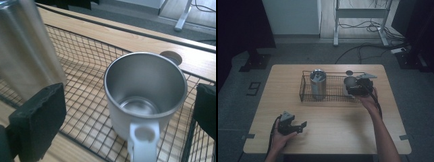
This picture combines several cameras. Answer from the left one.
What's the distance from my viewpoint to the spot at [143, 75]?
Its depth is about 200 mm.
What's the distance from my viewpoint to the steel mug near [144, 87]?
Its depth is about 214 mm.
What's the distance from my viewpoint to the spot at [206, 128]?
Its depth is about 79 mm.
